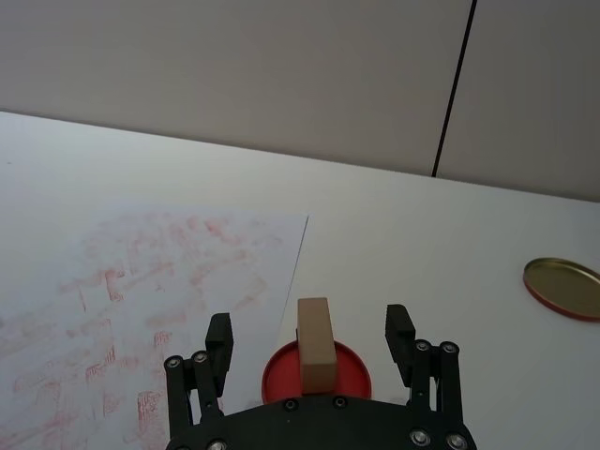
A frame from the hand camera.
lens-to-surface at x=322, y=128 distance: 450 mm
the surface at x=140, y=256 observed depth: 322 mm
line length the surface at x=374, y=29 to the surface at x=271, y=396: 350 mm
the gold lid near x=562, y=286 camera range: 292 mm
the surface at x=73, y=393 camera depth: 220 mm
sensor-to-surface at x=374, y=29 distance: 372 mm
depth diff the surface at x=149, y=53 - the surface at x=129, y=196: 64 mm
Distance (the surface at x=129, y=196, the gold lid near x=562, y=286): 414 mm
